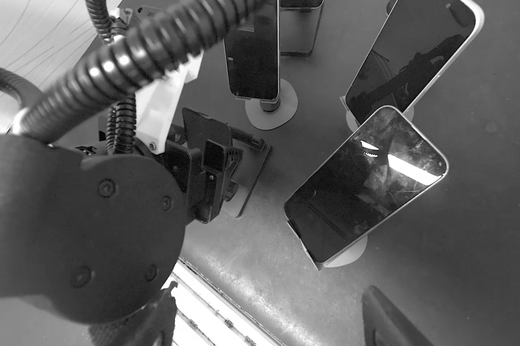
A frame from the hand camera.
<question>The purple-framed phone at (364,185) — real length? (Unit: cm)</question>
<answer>14.7 cm</answer>
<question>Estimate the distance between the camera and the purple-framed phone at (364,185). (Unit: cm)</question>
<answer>21.3 cm</answer>
